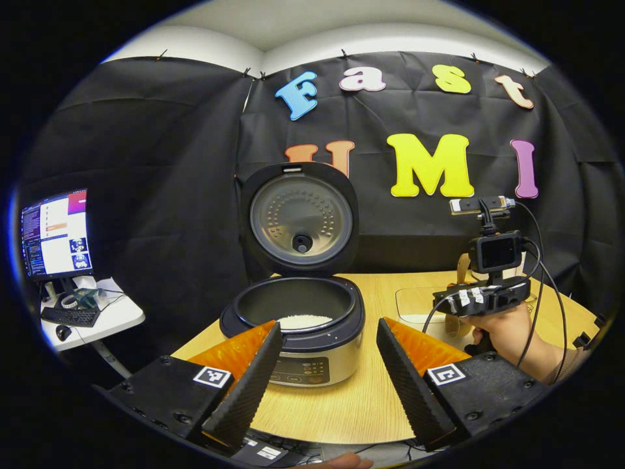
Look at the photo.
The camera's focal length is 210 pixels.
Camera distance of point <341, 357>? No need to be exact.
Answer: 0.21 m.
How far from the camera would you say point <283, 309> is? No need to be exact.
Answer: I'd say 0.38 m.
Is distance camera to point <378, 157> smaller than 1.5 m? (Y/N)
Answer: Y
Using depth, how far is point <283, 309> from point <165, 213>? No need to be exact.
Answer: That's roughly 0.71 m.
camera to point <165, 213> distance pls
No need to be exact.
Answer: Approximately 0.71 m.
